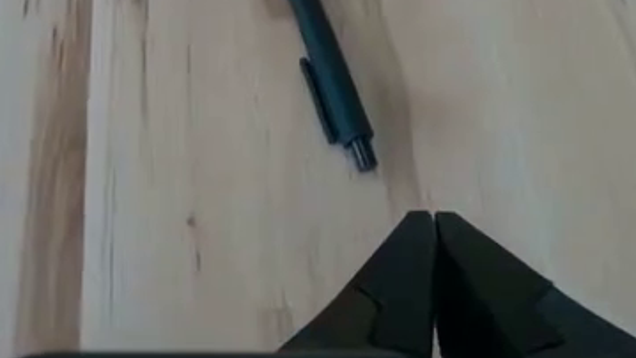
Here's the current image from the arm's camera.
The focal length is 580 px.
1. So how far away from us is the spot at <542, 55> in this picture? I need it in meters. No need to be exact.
0.18
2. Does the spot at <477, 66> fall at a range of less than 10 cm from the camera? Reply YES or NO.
NO
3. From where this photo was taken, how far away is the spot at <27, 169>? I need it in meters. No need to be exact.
0.18
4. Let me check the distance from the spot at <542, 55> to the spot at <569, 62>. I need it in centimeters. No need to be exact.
1
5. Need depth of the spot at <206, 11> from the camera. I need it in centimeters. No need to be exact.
19
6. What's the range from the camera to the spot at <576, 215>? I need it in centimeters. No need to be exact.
16
